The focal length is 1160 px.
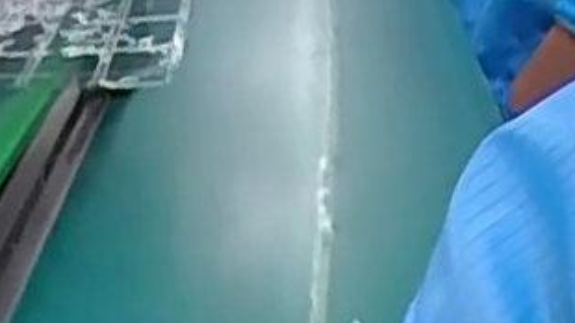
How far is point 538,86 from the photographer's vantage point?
1270 mm

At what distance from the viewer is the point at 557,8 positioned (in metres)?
1.221

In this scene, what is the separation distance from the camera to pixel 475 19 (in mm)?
1291

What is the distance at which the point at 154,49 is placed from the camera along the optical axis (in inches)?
27.68

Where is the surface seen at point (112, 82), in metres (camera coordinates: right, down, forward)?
(-0.098, -0.044, 0.647)

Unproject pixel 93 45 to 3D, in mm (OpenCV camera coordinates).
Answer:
(-118, -71, 703)

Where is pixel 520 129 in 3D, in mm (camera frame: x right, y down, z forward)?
(71, -10, 358)

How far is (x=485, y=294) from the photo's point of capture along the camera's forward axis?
1.153ft

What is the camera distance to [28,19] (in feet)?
2.482

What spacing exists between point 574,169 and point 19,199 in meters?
0.446

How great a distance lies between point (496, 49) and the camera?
4.085 ft

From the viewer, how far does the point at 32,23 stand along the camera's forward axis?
751 mm

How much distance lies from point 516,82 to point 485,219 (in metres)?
0.917

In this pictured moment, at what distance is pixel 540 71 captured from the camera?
49.74 inches
